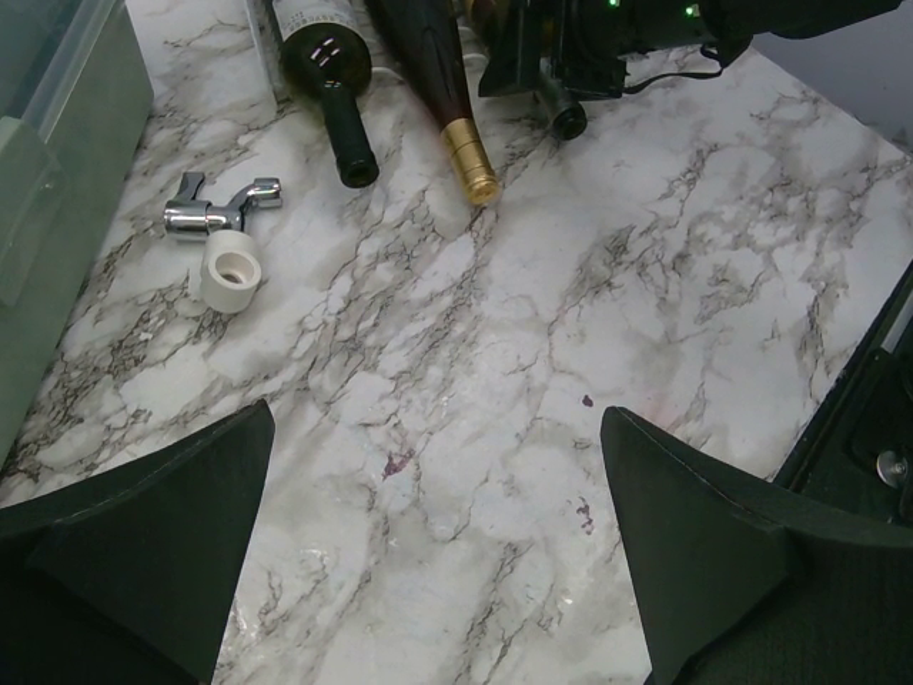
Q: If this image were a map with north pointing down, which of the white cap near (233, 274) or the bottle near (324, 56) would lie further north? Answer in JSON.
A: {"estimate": "the white cap"}
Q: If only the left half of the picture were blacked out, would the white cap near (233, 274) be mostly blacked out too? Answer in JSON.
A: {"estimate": "yes"}
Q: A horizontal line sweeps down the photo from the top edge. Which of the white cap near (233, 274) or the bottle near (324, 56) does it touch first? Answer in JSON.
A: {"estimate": "the bottle"}
